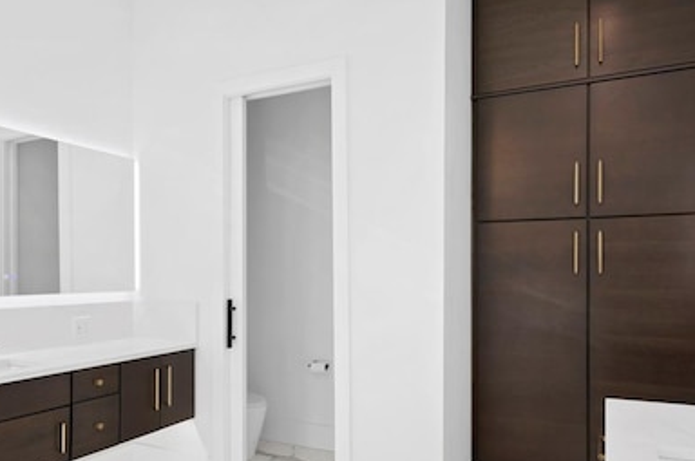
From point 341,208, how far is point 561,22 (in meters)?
1.46

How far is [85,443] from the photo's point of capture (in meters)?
2.44

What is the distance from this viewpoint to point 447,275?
2.56m

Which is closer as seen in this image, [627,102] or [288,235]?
[627,102]

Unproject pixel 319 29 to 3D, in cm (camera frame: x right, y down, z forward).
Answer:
(-15, -100, 288)

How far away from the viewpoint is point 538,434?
2.81 metres

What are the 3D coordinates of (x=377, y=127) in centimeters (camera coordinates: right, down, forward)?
(14, -48, 270)

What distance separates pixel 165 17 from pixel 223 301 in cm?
171

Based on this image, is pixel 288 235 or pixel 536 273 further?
pixel 288 235

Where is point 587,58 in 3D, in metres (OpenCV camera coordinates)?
(1.17, -0.83, 2.87)

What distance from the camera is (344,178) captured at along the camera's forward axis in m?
2.75

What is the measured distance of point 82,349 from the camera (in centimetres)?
289

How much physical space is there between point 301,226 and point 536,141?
172 centimetres

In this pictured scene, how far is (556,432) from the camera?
9.12ft

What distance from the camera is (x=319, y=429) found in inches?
150

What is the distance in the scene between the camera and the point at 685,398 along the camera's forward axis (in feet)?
8.40

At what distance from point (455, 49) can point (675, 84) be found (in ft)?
3.33

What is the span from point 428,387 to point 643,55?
186cm

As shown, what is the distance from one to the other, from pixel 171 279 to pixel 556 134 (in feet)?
7.34

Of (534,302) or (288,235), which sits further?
(288,235)

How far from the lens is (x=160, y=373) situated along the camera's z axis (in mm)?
2872
